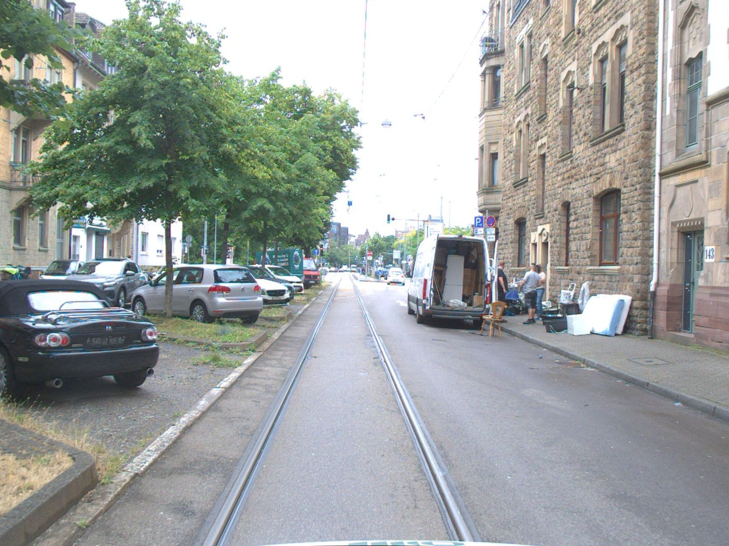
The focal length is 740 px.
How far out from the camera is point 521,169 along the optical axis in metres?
30.4

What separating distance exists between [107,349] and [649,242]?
13368mm

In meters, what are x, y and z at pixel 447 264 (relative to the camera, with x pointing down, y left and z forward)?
(-0.24, -2.53, 22.49)

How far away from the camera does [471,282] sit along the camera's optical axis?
22.6m

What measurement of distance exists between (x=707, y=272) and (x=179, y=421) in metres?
11.4

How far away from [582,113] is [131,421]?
1817cm

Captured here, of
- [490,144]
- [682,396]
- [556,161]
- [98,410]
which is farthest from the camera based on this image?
[490,144]

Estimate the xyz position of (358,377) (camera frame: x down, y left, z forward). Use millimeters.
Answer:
(1453, 91, 10748)

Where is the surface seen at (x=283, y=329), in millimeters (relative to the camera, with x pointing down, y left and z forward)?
(1301, 1963, 17867)

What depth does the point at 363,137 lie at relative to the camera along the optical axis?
5019 centimetres

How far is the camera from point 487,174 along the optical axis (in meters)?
34.6

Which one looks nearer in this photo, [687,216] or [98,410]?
[98,410]

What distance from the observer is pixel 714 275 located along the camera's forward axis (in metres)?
14.3

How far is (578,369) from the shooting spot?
13030 mm

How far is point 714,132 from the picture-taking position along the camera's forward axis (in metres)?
14.4

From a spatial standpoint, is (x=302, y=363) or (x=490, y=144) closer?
(x=302, y=363)

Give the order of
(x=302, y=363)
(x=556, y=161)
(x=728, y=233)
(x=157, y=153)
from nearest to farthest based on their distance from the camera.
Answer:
(x=302, y=363) → (x=728, y=233) → (x=157, y=153) → (x=556, y=161)

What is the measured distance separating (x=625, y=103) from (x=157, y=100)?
450 inches

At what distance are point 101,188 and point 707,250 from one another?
12.1 metres

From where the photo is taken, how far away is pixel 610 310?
1779 cm

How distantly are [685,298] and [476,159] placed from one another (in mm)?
22694

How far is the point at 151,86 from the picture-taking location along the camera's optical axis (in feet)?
47.0

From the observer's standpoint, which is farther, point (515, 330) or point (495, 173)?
point (495, 173)
